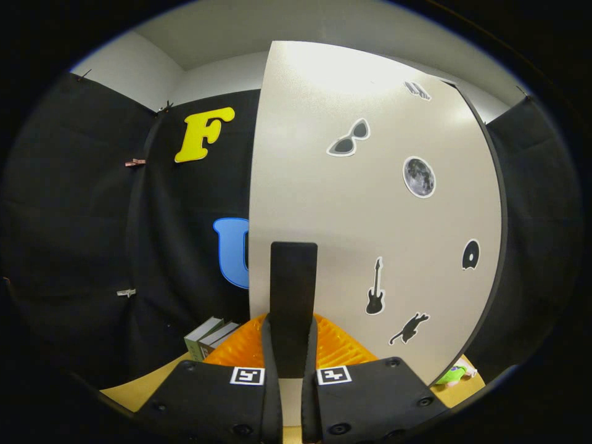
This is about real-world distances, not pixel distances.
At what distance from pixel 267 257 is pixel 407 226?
0.140 metres

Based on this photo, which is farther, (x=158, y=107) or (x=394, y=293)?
(x=158, y=107)

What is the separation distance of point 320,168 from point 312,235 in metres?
0.071

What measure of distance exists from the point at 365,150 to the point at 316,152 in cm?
5.0

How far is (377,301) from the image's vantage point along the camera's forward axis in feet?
0.568

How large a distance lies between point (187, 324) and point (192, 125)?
41.72 inches

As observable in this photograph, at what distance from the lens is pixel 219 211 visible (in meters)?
0.693

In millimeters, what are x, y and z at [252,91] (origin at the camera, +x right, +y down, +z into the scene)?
(-206, -740, 760)

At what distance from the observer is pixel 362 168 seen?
17.5 centimetres

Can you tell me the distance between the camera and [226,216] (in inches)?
27.12

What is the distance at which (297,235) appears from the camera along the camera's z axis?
17.2 cm

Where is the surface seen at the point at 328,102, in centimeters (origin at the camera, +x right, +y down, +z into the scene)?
(3.8, -14.9, 17.7)

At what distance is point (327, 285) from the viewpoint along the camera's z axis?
0.173 metres

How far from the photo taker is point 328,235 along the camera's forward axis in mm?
175

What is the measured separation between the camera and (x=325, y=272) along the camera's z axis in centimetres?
17.4

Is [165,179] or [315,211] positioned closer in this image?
[315,211]

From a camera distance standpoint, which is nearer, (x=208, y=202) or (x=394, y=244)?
(x=394, y=244)

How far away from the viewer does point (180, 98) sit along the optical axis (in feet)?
2.858

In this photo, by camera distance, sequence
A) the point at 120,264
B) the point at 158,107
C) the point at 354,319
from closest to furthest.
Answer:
the point at 354,319
the point at 120,264
the point at 158,107

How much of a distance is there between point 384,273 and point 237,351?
152 mm

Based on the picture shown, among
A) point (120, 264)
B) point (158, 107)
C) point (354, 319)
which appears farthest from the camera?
point (158, 107)

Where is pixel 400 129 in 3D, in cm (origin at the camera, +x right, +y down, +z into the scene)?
(11.8, -11.8, 17.5)

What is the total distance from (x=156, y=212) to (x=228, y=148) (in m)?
0.459
